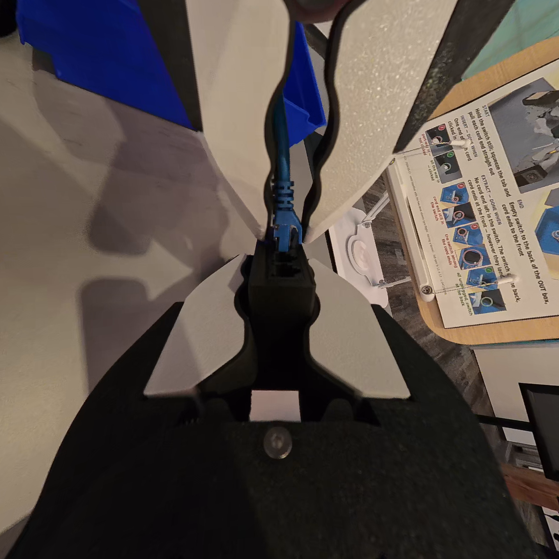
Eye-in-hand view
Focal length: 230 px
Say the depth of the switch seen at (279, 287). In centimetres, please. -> Around 8.3 centimeters.
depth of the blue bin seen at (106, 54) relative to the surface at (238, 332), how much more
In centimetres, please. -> Around 12.5 centimeters.
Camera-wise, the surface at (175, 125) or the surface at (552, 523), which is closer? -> The surface at (175, 125).
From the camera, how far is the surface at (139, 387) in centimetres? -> Around 6.2 centimeters.
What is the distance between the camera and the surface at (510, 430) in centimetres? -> Around 295.8 centimeters.
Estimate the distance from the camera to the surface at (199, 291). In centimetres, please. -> Around 9.7 centimeters.
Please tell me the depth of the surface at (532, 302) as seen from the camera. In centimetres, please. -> Around 27.1 centimeters.
